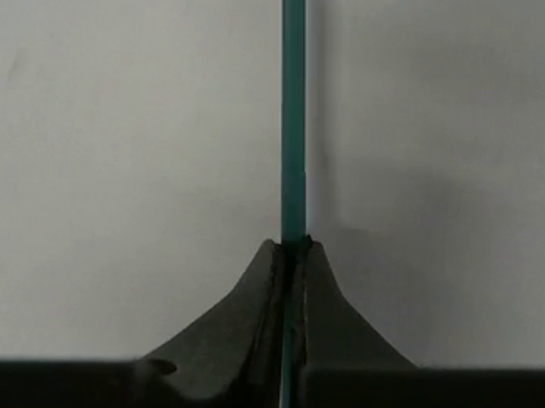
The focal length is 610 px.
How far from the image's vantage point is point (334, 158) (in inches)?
6.02

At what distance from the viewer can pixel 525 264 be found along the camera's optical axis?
0.148 m

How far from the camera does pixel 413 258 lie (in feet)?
0.515

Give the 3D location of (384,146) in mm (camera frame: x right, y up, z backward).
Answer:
(28, 14, -147)

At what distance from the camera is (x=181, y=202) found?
173 mm

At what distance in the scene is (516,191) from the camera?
0.141 metres

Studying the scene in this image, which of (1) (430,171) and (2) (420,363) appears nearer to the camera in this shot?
(1) (430,171)

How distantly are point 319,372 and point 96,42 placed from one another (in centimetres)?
14.6

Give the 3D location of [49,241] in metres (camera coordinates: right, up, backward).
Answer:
(-0.069, -0.011, -0.195)

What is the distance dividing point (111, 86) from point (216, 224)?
0.046 metres

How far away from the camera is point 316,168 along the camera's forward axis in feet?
0.511

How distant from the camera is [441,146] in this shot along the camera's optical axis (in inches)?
5.63

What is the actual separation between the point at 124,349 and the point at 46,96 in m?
0.083

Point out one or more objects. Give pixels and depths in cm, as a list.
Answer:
- green chopstick [291,21]: 14.1 cm

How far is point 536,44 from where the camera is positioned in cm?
12.7

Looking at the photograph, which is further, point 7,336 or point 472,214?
point 7,336

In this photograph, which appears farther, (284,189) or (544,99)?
(284,189)

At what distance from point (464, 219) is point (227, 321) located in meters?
0.077
